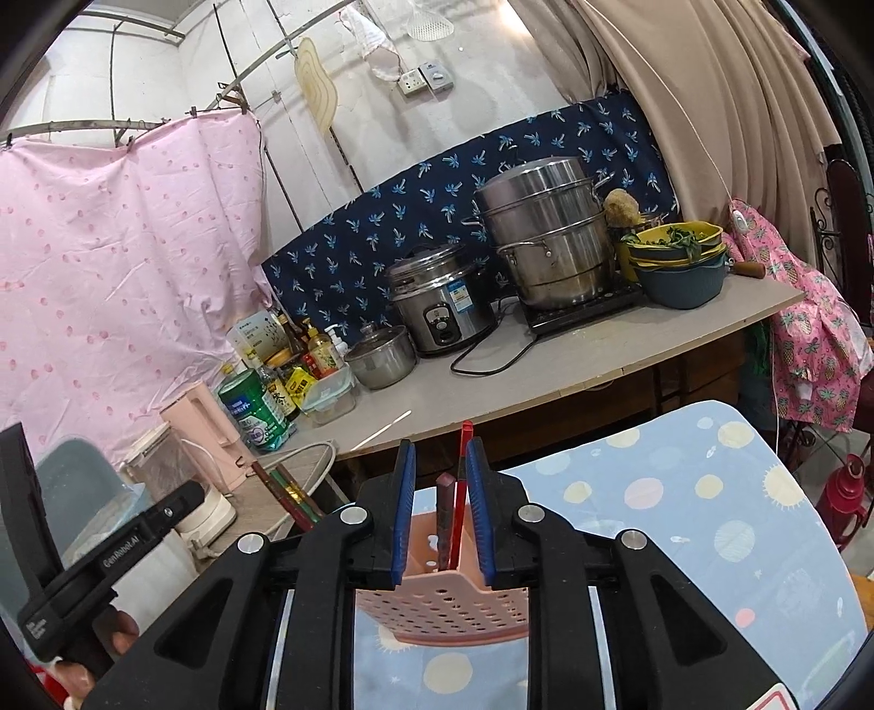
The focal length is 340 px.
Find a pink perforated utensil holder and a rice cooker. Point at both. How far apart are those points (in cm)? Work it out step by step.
Pink perforated utensil holder: pixel (450, 607), depth ~ 21.8 cm
Rice cooker: pixel (438, 294), depth ~ 81.9 cm
Offset in the image plane ~ 36.7 cm
Depth offset = 81.9 - 21.8 = 60.1 cm
Total distance = sqrt(offset in the image plane**2 + depth offset**2) = sqrt(36.7**2 + 60.1**2) = 70.4 cm
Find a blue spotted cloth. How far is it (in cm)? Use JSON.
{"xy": [326, 277], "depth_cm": 114.0}
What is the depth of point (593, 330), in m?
0.667
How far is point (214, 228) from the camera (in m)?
0.861
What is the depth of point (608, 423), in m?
0.675
